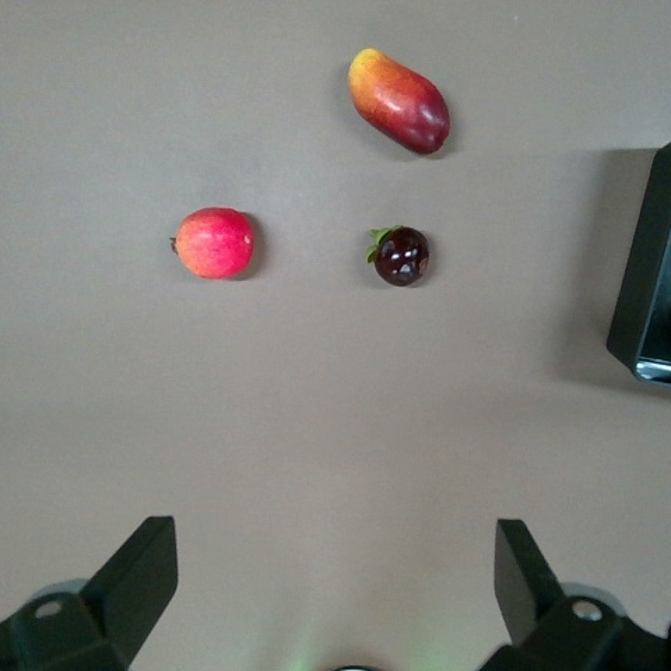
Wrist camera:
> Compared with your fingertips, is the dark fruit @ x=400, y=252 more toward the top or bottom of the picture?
Top
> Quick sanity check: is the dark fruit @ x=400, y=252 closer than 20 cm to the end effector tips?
No
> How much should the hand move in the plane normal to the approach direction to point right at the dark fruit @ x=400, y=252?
4.1 cm right, 11.8 cm up
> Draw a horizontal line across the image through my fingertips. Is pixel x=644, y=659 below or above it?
Below
